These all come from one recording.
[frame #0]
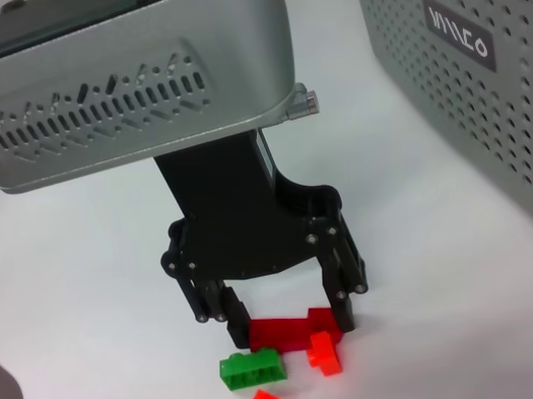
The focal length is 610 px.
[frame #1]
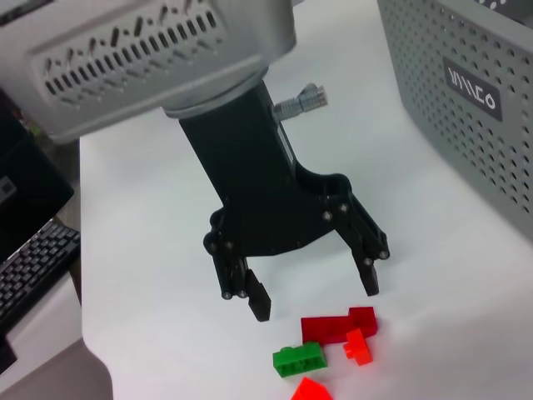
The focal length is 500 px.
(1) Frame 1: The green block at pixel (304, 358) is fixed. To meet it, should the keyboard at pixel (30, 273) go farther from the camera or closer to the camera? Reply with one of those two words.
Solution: closer
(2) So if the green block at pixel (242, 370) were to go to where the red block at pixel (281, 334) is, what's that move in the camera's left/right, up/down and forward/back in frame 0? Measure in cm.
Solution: right by 2.0, then up by 1.5, then forward by 1.1
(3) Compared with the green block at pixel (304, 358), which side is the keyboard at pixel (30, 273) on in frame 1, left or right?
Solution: left
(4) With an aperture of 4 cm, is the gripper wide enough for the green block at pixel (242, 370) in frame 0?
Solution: yep
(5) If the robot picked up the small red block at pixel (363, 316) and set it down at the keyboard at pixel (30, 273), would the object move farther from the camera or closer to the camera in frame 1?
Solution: farther
